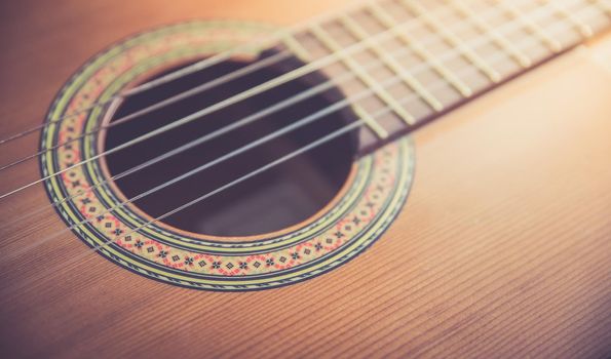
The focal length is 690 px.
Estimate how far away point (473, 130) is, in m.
0.214
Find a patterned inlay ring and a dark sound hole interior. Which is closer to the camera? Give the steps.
Patterned inlay ring: pixel (176, 246), depth ≈ 19.1 cm
Dark sound hole interior: pixel (262, 189), depth ≈ 27.5 cm
Compare the depths: 19.1 < 27.5
Closer: patterned inlay ring
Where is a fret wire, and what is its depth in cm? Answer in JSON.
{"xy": [363, 74], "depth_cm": 22.0}
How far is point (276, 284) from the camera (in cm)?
18.9
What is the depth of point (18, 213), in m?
0.192
